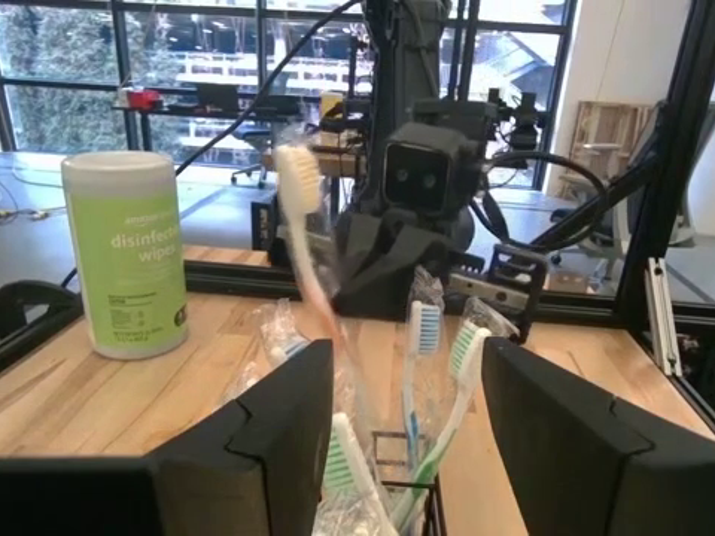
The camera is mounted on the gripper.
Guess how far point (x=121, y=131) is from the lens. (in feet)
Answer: 14.9 ft.
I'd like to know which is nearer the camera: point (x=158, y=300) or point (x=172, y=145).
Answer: Point (x=158, y=300).
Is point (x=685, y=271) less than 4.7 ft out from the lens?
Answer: Nope.
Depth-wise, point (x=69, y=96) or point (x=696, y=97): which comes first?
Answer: Point (x=696, y=97).
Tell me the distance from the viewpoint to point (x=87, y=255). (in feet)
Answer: 1.6 ft.
